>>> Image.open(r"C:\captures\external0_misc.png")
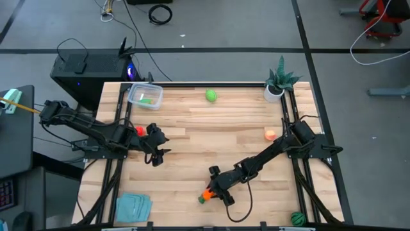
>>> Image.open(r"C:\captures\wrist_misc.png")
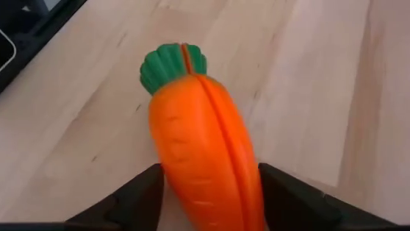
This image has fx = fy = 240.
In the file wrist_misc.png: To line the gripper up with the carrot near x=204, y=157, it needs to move 0.6 centimeters left.
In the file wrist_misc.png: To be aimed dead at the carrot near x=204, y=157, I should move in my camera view up.
